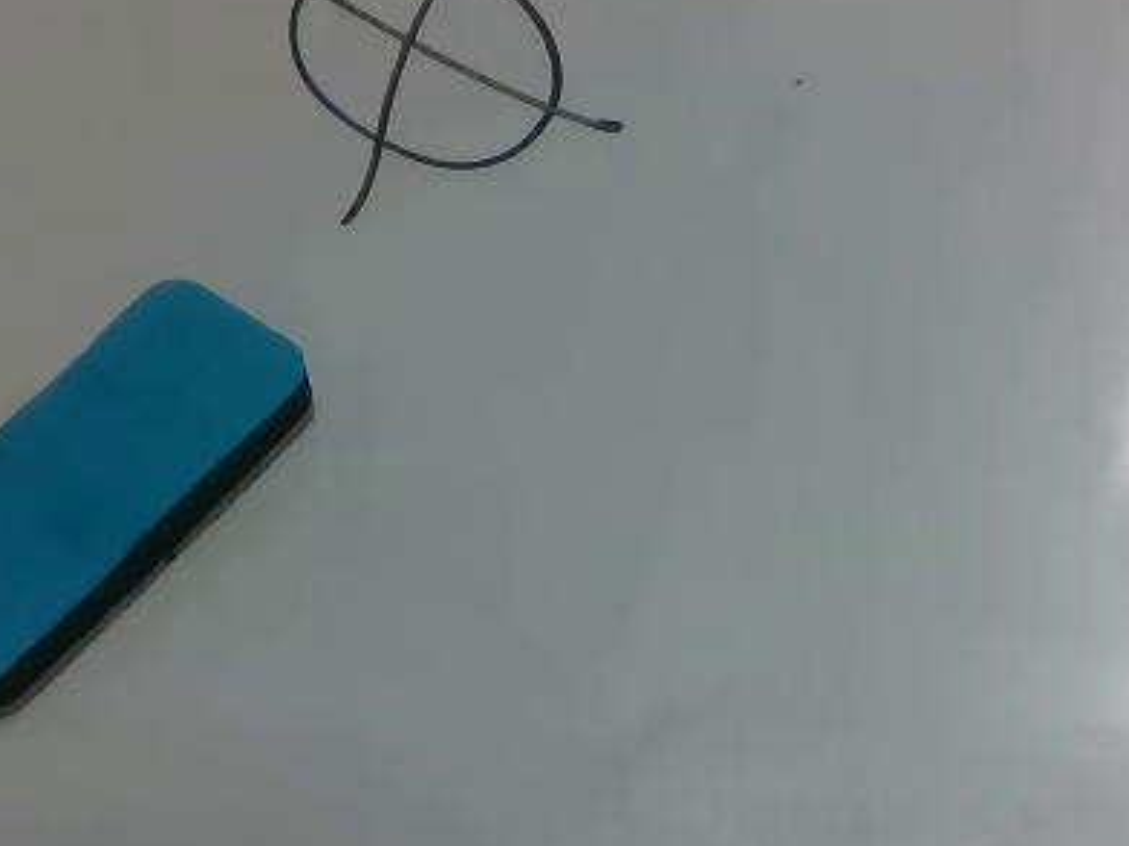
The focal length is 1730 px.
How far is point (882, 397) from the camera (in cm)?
42.9
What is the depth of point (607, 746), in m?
0.38
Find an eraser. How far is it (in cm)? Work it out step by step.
Position in the image: (73, 492)
Edges: (12, 420), (157, 569)
Size in pixels = √((157 - 12)² + (569 - 420)²) = 208 px
True size ≈ 5.1 cm
Depth = focal length · true size / size in pixels = 1730 · 5.1 / 208 = 42.4 cm
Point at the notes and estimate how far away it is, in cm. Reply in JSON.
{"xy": [423, 53], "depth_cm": 49.5}
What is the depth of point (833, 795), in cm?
36.9
